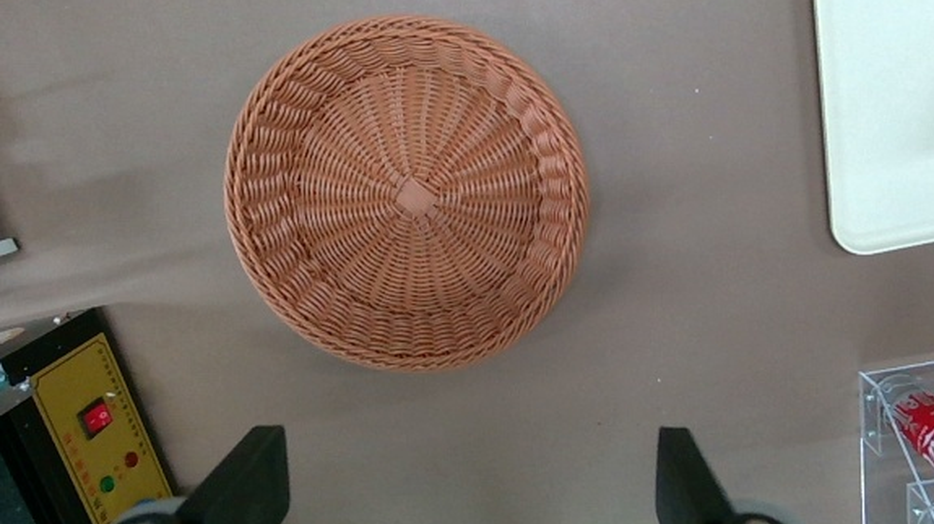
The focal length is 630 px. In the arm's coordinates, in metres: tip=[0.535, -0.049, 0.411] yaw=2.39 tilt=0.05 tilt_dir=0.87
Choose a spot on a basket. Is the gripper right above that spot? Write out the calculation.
Basket: at (406, 185)
Spot straight below the gripper: (506, 196)
Gap right in the picture ~ -0.086 m
Gap up in the picture ~ 0.011 m
Picture right, in the arm's axes = (cos(yaw), sin(yaw)) = (cos(2.39), sin(2.39)) = (-0.731, 0.683)
Picture up, in the arm's axes = (-sin(yaw), cos(yaw)) = (-0.683, -0.731)
Move = gap right * picture right + gap up * picture up = -0.086 * (-0.731, 0.683) + 0.011 * (-0.683, -0.731) = (0.055, -0.067) m
New position = tip + move = (0.535, -0.049) + (0.055, -0.067) = (0.590, -0.116) m
Length of the move = sqrt(0.055**2 + (-0.067)**2) = 0.087 m
Lined up (within 0.02 m)? 0.087 >= 0.02, so no
